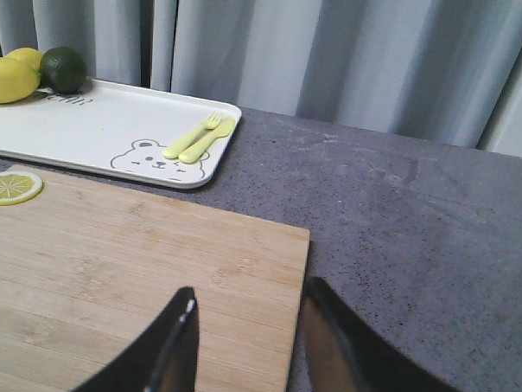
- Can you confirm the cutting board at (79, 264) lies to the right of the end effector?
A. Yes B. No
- B
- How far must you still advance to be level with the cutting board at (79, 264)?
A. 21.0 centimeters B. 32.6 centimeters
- A
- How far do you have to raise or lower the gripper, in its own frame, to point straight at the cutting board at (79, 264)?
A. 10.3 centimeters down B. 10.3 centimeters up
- A
